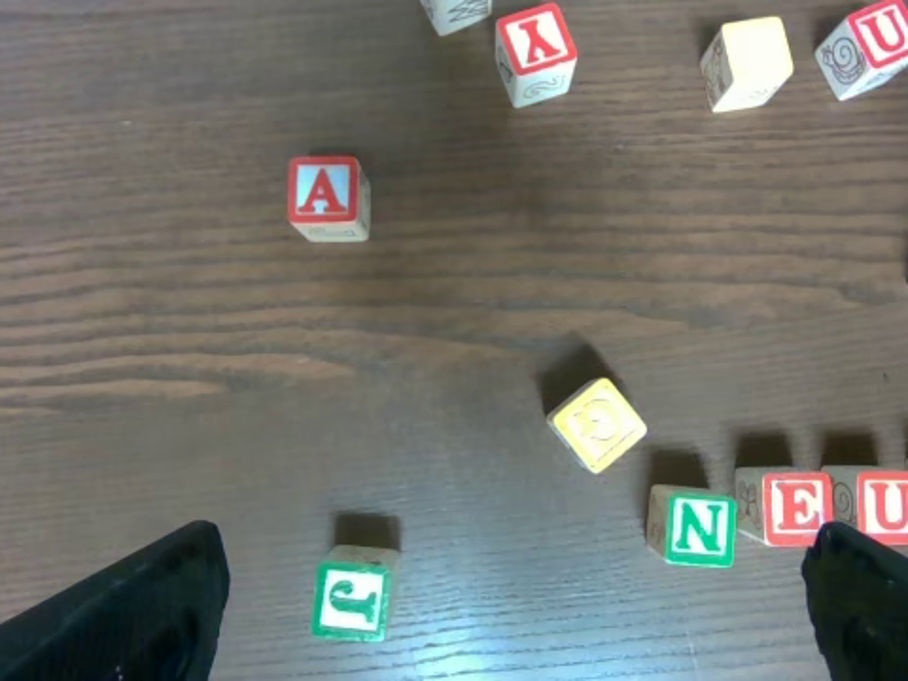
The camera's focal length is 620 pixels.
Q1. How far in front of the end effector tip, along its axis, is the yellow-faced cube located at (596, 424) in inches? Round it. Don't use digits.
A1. six inches

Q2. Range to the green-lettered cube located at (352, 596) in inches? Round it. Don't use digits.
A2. ten inches

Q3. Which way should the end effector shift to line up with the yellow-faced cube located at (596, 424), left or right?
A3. right

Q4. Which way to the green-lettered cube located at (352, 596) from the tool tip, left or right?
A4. left

